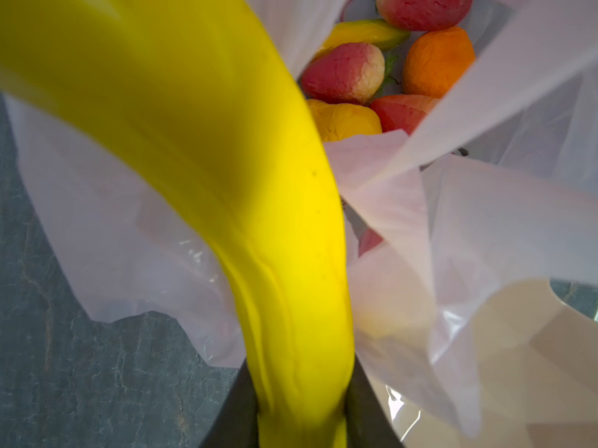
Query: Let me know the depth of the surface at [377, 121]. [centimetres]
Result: 20.3 centimetres
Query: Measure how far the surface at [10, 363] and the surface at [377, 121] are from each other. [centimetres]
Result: 46.9 centimetres
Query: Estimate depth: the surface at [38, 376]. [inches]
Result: 11.2 inches
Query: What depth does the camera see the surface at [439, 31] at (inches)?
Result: 8.1 inches
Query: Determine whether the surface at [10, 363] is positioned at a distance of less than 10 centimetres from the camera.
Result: no
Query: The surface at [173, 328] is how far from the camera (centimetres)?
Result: 27.3 centimetres
